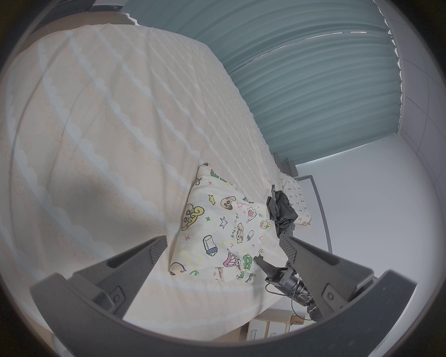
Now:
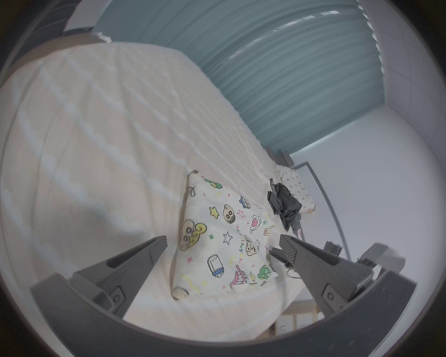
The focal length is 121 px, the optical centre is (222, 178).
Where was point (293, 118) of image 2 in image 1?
[305, 129]
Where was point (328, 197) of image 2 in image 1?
[325, 213]
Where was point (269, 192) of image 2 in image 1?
[269, 198]
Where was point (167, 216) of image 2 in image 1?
[177, 200]
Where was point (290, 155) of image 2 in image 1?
[296, 165]
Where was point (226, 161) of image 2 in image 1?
[235, 160]
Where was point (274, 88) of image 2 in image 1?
[291, 97]
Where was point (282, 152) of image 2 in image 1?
[288, 161]
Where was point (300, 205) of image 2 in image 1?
[296, 216]
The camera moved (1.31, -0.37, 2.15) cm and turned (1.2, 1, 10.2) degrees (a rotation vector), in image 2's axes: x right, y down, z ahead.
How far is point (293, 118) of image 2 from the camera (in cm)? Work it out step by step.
In image 1: (305, 129)
Lens distortion: too large to triangulate
Estimated depth ~ 136.1 cm
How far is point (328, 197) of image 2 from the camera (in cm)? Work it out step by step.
In image 1: (325, 213)
Lens distortion: too large to triangulate
Estimated depth ~ 113.6 cm
